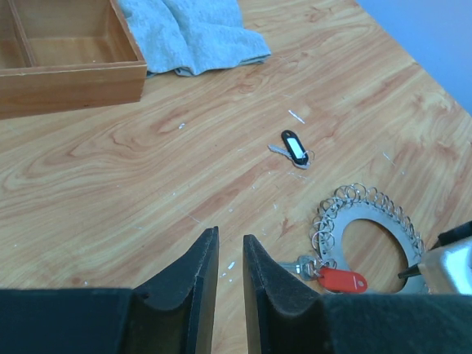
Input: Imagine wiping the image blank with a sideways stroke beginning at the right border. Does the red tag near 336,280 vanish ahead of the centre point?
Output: yes
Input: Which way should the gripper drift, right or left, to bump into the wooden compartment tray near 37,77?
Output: left
